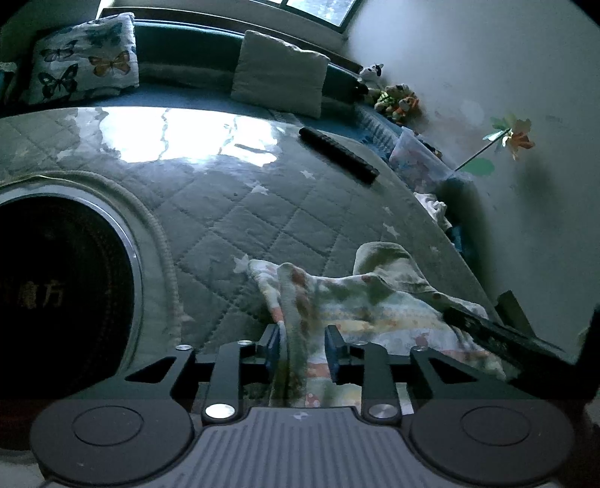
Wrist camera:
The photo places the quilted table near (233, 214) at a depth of 269 mm.
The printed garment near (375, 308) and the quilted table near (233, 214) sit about 162 mm from each other.
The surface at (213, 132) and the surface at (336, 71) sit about 1694 mm from each other.
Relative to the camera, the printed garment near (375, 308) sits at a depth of 235 mm.
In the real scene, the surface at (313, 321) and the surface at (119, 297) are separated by 145 mm, point to point.
